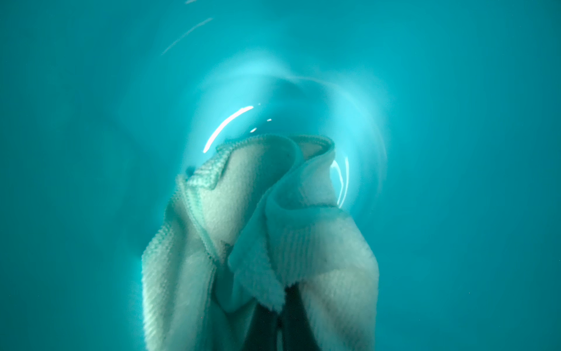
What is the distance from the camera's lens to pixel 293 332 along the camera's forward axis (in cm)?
6.1

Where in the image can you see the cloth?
[334,252]

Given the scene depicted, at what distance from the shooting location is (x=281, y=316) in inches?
2.73

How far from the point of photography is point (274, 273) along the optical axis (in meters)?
0.079
